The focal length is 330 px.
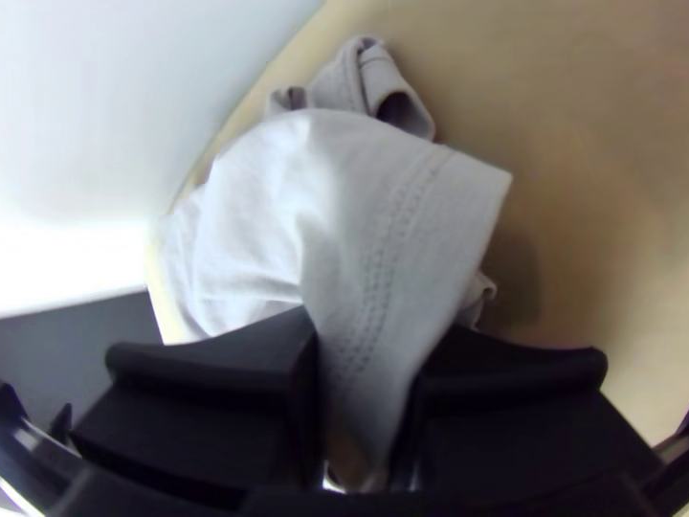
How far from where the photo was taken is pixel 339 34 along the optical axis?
122 millimetres

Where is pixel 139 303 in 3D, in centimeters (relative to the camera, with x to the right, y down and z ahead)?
(-110.8, 27.3, 152.6)

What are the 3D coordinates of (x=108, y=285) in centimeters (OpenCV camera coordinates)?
(-74.6, 11.1, 84.7)

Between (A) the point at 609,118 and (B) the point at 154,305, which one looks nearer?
(A) the point at 609,118

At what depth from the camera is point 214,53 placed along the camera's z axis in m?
0.178

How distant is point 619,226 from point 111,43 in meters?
0.254

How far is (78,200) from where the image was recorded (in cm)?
29.7

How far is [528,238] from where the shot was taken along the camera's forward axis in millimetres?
88

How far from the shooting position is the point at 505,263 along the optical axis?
9.5 cm

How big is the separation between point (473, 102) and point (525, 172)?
0.028 metres

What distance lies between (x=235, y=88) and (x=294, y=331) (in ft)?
0.746

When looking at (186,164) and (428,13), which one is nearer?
(428,13)

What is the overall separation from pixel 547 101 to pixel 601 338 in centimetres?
7.2

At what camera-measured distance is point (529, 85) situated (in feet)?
0.245

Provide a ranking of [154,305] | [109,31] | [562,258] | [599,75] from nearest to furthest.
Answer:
[599,75] < [562,258] < [109,31] < [154,305]

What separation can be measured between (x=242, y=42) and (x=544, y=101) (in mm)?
191

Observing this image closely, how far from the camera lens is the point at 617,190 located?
2.53 inches

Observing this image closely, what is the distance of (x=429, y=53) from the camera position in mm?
95

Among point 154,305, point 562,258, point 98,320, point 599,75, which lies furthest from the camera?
point 98,320

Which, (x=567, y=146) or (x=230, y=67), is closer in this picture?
(x=567, y=146)

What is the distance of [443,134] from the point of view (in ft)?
0.325

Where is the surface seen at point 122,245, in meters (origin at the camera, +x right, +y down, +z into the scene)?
(-0.424, -0.011, 0.527)

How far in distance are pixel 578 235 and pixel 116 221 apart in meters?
0.528
